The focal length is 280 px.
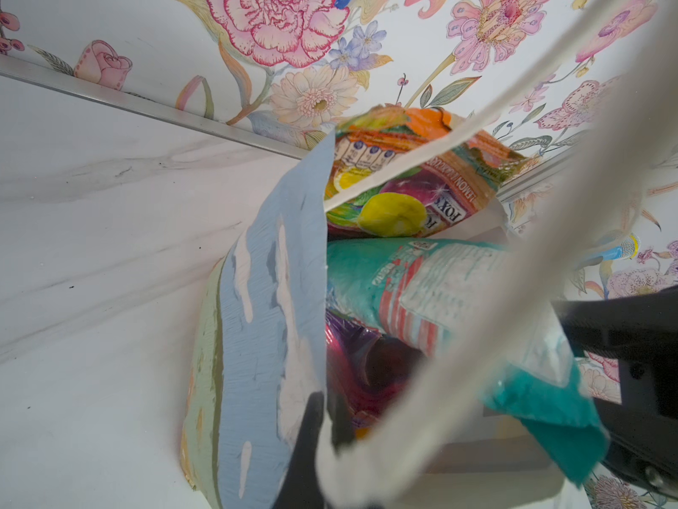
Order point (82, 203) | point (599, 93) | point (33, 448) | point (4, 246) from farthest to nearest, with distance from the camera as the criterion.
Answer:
point (599, 93) > point (82, 203) > point (4, 246) > point (33, 448)

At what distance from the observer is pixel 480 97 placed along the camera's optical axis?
535 millimetres

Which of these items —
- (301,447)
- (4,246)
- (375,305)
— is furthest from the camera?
(4,246)

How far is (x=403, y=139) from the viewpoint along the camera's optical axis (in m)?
0.13

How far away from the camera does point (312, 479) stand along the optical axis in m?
0.06

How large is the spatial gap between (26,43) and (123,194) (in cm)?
18.3

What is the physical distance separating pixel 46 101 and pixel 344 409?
1.353 ft

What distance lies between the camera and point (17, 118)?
10.27 inches

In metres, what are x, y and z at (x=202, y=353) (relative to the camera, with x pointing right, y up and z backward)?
(-0.108, -0.073, -0.222)

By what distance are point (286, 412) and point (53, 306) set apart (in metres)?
0.25

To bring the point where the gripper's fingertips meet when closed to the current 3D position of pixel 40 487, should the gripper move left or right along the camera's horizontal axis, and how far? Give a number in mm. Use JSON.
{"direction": "left", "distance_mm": 210}

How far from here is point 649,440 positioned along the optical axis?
0.349 feet

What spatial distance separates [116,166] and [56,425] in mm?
233

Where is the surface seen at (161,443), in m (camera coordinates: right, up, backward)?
(-0.157, -0.156, -0.247)

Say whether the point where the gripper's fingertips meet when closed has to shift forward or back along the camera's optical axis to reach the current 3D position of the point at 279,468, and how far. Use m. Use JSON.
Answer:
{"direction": "forward", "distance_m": 0.024}

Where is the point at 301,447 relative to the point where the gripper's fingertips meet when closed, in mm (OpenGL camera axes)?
(-4, 4, 23)

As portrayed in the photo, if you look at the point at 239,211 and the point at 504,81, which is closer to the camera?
the point at 239,211

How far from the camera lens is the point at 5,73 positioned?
280 mm

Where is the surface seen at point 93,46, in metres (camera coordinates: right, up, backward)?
(-0.278, 0.219, -0.303)

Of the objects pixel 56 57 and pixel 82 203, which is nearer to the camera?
pixel 82 203

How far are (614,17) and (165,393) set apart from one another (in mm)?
754

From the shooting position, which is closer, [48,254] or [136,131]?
[48,254]

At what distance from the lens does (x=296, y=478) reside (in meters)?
0.06

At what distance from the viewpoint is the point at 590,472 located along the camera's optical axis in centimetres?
10.0

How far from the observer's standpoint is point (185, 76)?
0.36 metres

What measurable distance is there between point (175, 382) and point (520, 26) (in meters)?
0.62

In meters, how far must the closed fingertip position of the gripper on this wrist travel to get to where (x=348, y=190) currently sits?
0.09
